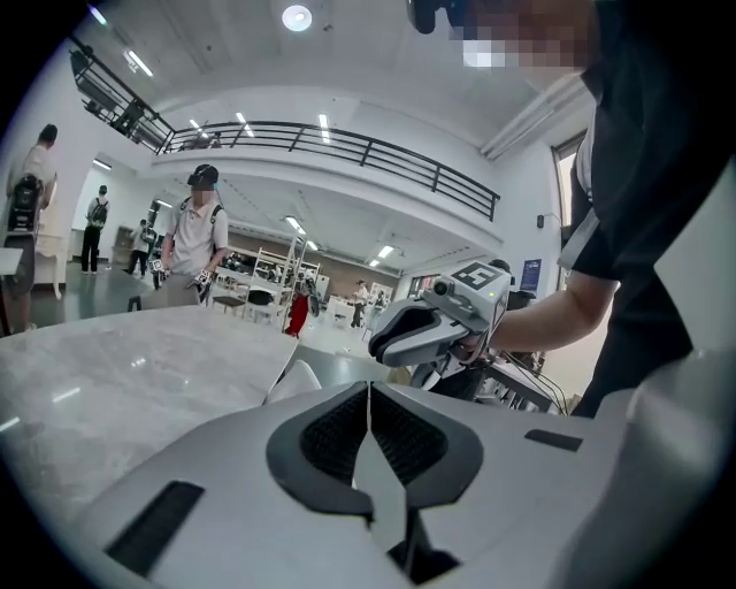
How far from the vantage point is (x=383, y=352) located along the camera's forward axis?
161mm

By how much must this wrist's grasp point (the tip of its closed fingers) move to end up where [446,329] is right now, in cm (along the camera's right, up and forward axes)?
(7.7, 1.7, 7.1)

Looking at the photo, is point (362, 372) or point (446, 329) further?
point (362, 372)

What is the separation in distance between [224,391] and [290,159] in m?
2.957

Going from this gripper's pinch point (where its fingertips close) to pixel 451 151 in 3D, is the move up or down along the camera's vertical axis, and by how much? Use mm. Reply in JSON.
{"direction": "up", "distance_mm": 2885}

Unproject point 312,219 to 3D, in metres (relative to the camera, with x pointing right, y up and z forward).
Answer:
(-1.447, 1.966, 4.078)

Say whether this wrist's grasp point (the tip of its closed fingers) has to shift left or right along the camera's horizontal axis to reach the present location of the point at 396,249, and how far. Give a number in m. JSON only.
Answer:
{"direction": "right", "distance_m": 0.634}

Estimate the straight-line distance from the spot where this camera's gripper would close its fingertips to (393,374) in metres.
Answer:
2.621

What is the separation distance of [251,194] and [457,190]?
4.362 m

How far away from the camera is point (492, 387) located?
5.727 feet

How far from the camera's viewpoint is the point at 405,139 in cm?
252.1

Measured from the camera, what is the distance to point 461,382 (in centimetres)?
112.6

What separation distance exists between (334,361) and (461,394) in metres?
1.734

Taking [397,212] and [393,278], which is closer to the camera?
[397,212]

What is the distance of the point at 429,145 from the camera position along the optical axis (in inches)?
101.17

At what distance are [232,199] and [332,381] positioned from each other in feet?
15.951

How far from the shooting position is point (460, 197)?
8.622 ft

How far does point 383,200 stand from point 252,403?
8.557 ft

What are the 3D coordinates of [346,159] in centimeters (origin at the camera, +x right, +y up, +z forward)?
(-36.8, 223.4, 238.7)

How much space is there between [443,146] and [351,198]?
2.254m

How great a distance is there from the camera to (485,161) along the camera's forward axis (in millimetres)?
2700

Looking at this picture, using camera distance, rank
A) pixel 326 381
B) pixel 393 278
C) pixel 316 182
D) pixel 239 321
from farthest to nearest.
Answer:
pixel 393 278
pixel 316 182
pixel 326 381
pixel 239 321

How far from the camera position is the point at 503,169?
100.25 inches

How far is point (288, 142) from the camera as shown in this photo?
7.512ft

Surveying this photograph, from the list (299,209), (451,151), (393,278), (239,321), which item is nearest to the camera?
(239,321)

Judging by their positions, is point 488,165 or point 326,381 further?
point 488,165

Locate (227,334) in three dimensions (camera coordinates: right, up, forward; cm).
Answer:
(-58.2, -15.4, 58.9)
